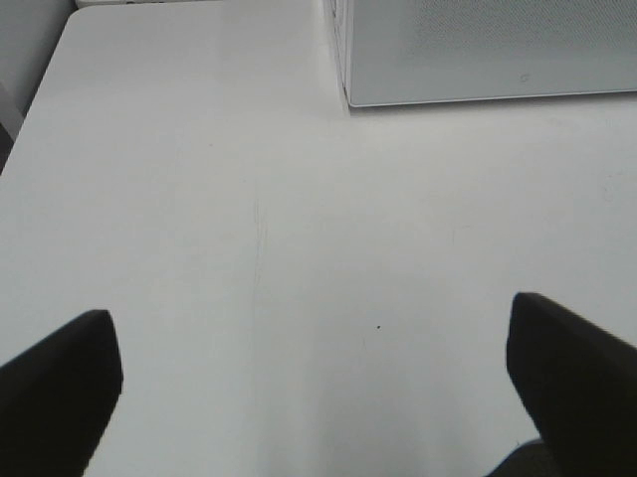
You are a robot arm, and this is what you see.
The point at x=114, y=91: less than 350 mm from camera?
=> No.
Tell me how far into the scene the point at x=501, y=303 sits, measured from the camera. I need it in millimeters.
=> ~400 mm.
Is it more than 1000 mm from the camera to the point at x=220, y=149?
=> No.
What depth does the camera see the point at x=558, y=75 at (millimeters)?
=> ~506 mm.
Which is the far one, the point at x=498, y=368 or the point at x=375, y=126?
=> The point at x=375, y=126.
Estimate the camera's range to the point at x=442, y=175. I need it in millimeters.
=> ~480 mm.
